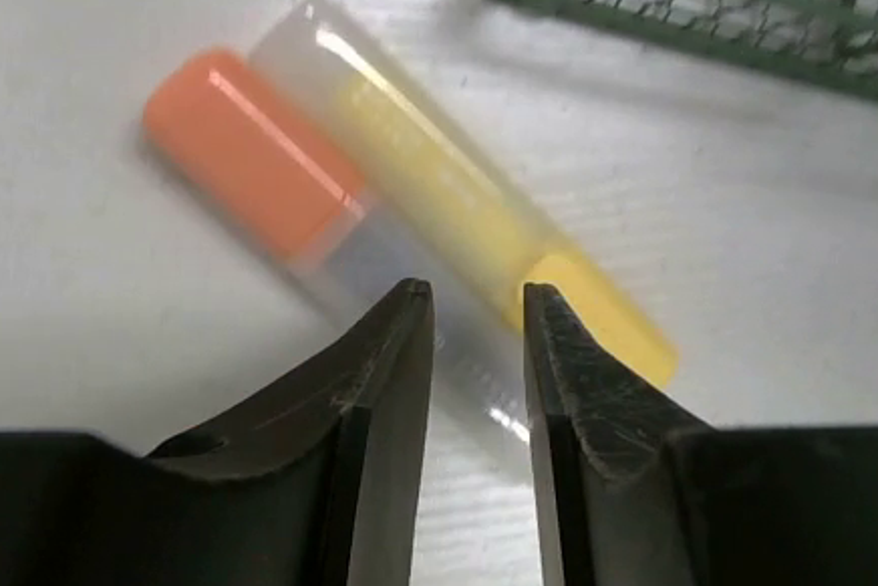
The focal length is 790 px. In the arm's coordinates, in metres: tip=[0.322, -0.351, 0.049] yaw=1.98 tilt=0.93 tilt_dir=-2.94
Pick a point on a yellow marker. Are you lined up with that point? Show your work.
Yellow marker: pixel (494, 238)
Going straight down, the gripper lands at: (450, 286)
Gap right in the picture: about 0.009 m
Gap up in the picture: about 0.010 m
Picture right, in the arm's axes = (cos(yaw), sin(yaw)) = (cos(1.98), sin(1.98)) = (-0.398, 0.917)
Picture up, in the arm's axes = (-sin(yaw), cos(yaw)) = (-0.917, -0.398)
Move = gap right * picture right + gap up * picture up = 0.009 * (-0.398, 0.917) + 0.010 * (-0.917, -0.398) = (-0.013, 0.004) m
New position = tip + move = (0.322, -0.351) + (-0.013, 0.004) = (0.309, -0.347) m
Distance to move = sqrt((-0.013)^2 + 0.004^2) = 0.014 m
Lined up (within 0.02 m)? 0.014 < 0.02, so yes
